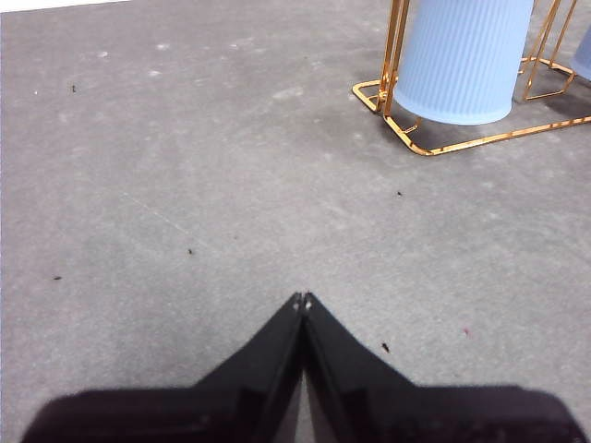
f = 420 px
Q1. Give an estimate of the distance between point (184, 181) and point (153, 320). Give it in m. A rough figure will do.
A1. 0.12 metres

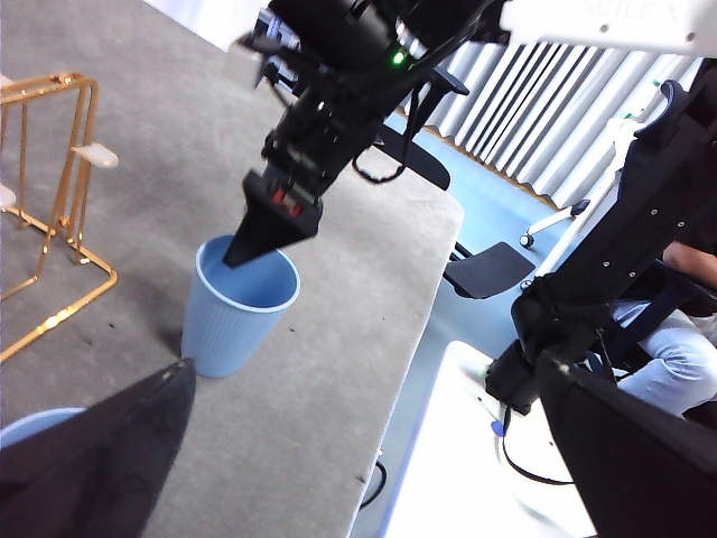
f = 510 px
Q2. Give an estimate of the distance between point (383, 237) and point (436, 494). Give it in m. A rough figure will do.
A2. 0.38 metres

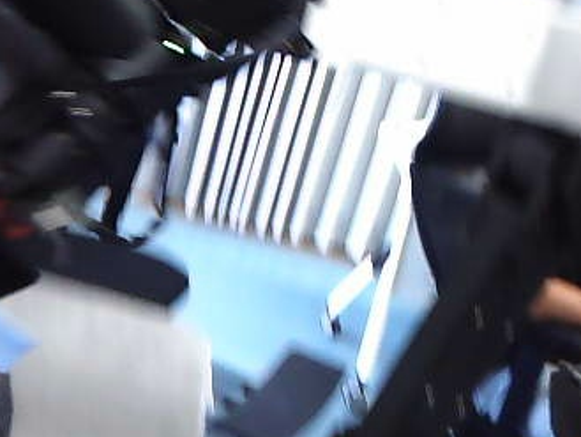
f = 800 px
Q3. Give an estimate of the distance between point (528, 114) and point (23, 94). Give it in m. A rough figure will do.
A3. 0.26 metres

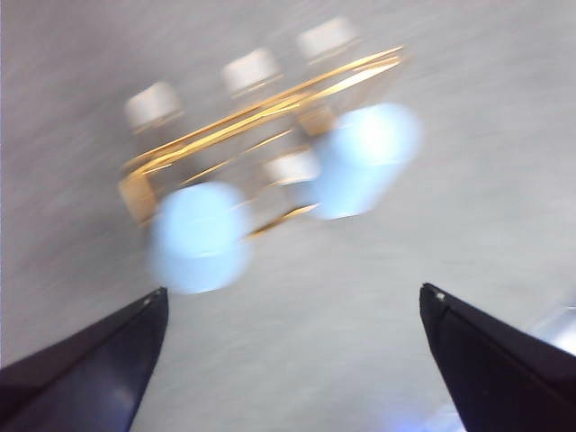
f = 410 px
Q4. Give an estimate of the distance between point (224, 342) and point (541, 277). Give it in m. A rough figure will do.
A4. 0.42 metres

